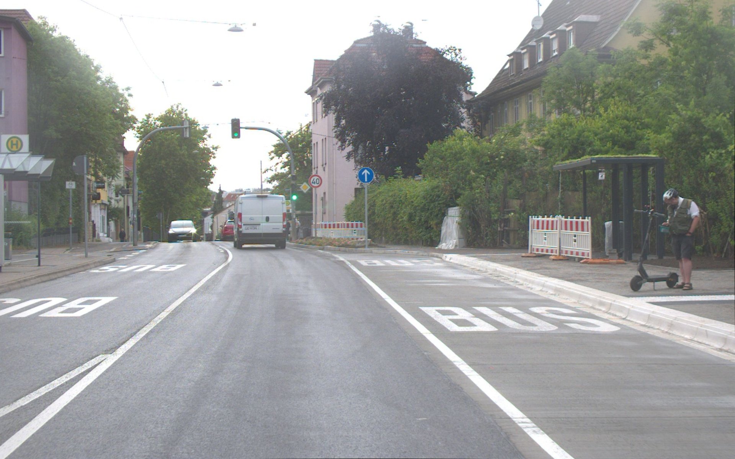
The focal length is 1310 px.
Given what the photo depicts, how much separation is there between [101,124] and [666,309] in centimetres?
5078

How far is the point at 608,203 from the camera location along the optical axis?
38.5m

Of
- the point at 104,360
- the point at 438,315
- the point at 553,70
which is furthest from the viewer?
the point at 553,70

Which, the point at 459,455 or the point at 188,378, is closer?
the point at 459,455

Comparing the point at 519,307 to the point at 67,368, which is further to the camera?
the point at 519,307

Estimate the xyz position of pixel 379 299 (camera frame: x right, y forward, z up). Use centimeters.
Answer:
(24, 2204, -124)

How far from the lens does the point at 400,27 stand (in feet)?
224

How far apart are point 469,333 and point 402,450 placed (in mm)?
7577

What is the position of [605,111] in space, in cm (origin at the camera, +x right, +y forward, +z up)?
(890, 4849, 418)

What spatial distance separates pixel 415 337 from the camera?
50.9 feet

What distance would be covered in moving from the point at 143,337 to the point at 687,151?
22153 mm

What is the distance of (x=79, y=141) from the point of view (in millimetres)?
72130

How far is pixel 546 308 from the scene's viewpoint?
19954mm

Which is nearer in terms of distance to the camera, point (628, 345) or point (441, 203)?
point (628, 345)

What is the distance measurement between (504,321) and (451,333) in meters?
1.87

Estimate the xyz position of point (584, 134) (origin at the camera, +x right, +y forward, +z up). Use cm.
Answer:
(662, 3963, 270)

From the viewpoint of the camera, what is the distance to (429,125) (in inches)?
2583

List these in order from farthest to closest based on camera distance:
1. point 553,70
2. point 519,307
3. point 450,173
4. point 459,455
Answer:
point 553,70
point 450,173
point 519,307
point 459,455

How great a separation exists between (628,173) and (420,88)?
3234 cm

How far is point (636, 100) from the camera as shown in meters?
41.4

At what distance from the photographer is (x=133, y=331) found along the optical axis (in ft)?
53.9

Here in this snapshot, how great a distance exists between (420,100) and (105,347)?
51870 mm

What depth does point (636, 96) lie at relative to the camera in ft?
136
